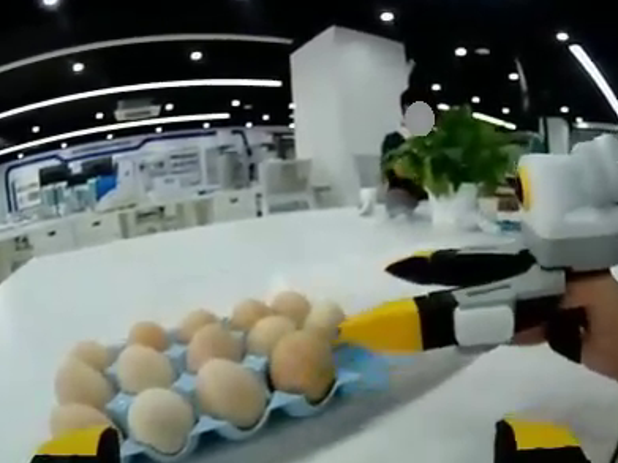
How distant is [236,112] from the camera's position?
5.921m

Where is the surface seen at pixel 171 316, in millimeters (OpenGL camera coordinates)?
(-176, -106, -394)

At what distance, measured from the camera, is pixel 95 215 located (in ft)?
7.503

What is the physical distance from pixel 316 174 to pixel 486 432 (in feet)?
12.957

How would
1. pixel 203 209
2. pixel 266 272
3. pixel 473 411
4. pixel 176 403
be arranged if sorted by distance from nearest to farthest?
1. pixel 176 403
2. pixel 473 411
3. pixel 266 272
4. pixel 203 209

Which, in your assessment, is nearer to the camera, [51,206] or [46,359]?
[46,359]

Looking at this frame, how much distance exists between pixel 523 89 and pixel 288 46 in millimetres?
3554

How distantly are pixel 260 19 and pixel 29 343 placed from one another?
408.0 centimetres

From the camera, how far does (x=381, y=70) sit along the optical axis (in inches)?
143.83

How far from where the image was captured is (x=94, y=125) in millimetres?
5030

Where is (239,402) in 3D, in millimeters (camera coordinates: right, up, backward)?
(-40, -97, -171)

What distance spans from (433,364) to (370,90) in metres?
3.839

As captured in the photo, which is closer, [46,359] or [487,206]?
[46,359]

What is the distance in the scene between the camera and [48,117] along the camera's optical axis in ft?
14.794

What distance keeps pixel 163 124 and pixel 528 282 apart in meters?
6.386

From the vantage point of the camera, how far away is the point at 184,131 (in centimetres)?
573.3

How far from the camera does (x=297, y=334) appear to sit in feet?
0.700

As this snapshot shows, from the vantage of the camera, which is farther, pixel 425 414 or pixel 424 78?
pixel 424 78

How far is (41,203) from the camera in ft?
14.353

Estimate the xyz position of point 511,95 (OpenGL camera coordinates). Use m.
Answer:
(3.780, 2.674, -5.143)

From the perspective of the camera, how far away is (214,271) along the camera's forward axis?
1.935ft

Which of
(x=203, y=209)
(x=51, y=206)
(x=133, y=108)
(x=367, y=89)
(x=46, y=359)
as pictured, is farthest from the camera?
(x=133, y=108)

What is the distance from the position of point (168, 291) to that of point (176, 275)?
0.079m
